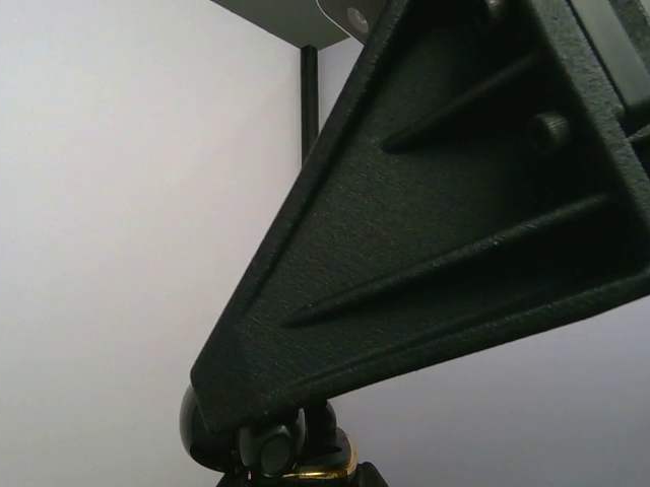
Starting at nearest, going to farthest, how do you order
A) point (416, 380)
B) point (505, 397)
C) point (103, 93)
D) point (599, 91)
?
point (599, 91) < point (103, 93) < point (505, 397) < point (416, 380)

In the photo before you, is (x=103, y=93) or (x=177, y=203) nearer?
(x=103, y=93)

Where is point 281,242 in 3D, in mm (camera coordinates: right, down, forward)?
(-8, 0, 78)

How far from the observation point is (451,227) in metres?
0.072

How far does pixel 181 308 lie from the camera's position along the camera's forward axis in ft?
2.380

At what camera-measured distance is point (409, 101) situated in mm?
77

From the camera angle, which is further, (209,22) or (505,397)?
(209,22)

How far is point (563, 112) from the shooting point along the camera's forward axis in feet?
0.219

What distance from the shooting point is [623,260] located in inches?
2.48

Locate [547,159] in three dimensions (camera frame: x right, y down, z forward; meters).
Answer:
(0.034, -0.013, 0.068)

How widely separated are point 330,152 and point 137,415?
706 millimetres

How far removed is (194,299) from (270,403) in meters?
0.709

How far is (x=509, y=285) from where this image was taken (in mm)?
69

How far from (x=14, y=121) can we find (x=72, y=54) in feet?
0.439

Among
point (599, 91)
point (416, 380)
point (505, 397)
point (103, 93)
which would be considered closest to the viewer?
point (599, 91)

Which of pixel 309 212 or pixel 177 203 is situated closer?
pixel 309 212

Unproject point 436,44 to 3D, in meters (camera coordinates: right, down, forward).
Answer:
(0.019, -0.034, 0.076)

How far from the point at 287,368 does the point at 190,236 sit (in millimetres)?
709

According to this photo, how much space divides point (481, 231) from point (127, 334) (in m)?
0.682

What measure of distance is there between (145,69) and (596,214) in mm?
768

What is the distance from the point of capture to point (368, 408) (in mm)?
866

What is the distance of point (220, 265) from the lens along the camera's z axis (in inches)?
31.25

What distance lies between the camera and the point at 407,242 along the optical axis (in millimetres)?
74
